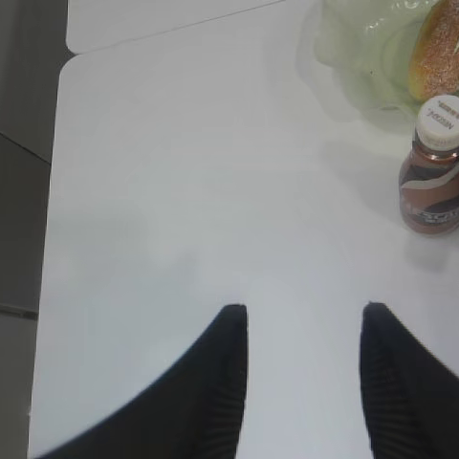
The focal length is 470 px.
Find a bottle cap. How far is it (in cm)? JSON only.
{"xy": [445, 117], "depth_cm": 28.5}
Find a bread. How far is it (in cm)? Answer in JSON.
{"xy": [453, 47], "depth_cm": 42.2}
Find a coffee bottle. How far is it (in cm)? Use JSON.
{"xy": [437, 179], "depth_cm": 32.8}
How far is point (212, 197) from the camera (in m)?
0.494
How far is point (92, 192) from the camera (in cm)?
53.2
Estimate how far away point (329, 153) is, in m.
0.481
